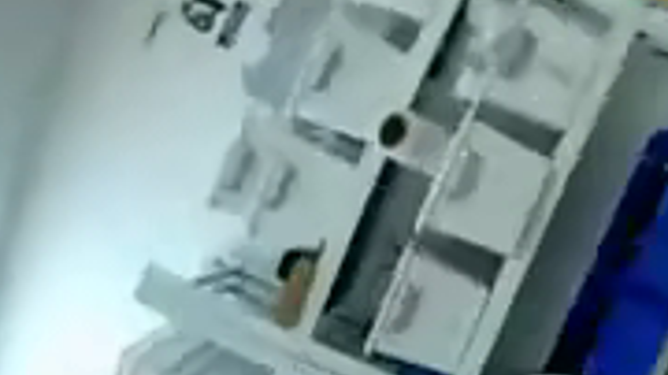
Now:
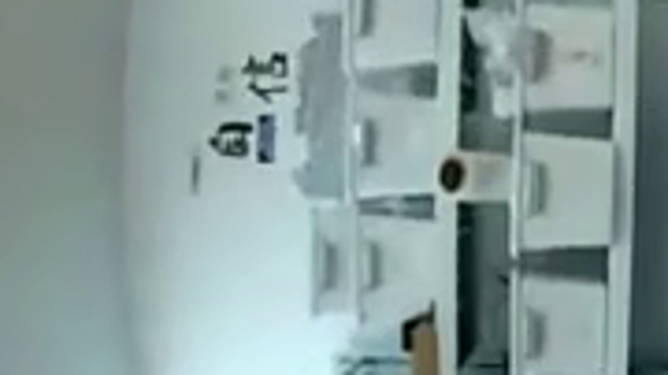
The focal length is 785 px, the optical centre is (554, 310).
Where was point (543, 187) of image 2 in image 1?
[471, 177]
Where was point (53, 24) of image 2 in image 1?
out of view
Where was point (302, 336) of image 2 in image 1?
[188, 223]
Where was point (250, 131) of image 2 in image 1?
[222, 11]
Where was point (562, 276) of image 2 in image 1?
[452, 266]
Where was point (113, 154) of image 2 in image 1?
out of view
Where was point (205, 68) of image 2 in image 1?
out of view
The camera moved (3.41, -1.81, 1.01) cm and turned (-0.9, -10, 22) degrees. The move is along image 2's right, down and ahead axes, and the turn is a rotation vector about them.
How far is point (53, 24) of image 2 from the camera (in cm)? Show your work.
In image 1: out of view, so can't triangulate
Depth ≈ 192.6 cm
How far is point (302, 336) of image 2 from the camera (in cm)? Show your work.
In image 1: (188, 223)
Lens distortion: too large to triangulate
Depth ≈ 249.0 cm
